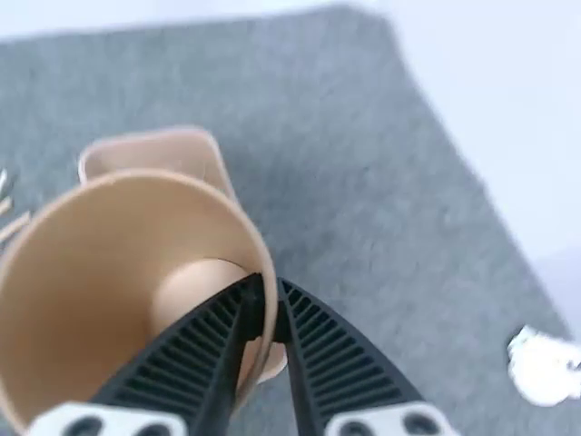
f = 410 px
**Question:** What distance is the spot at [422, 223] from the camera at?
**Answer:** Maybe 422 mm.

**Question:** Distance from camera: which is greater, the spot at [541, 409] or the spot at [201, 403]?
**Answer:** The spot at [541, 409] sits farther back.

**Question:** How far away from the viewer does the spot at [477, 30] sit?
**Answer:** Close to 413 mm.

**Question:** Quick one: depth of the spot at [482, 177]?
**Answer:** About 462 mm.

